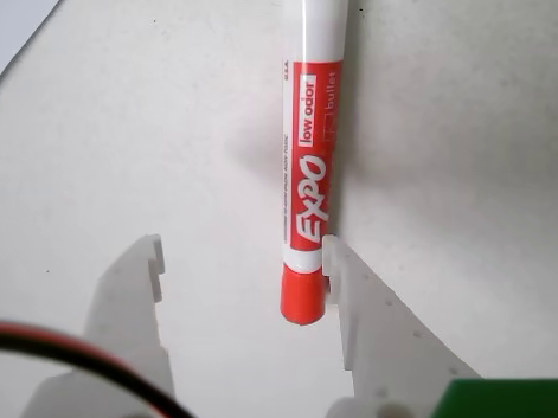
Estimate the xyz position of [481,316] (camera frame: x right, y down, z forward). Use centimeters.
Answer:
(7.7, 4.1, 15.6)

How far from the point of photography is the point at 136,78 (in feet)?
0.44

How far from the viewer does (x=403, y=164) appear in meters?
0.13

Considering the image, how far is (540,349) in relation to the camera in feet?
0.52

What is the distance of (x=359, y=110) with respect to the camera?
126 millimetres

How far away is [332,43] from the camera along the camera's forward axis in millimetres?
105

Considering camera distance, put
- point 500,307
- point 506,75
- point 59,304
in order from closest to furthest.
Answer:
1. point 506,75
2. point 500,307
3. point 59,304

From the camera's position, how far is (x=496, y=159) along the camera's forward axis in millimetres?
125

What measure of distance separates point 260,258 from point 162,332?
0.217 ft

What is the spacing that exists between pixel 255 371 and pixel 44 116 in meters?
0.14

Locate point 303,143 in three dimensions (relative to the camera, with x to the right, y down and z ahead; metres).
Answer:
(0.007, -0.019, 0.117)

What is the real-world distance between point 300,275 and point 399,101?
0.07 meters

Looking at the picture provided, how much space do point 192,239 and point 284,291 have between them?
4.2 cm

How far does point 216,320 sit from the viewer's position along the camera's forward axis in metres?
0.18

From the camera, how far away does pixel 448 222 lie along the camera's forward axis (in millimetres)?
138

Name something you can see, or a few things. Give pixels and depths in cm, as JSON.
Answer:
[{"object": "marker", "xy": [310, 154], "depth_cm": 11.8}]

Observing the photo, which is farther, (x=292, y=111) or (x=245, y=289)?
(x=245, y=289)

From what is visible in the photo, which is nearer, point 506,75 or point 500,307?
point 506,75
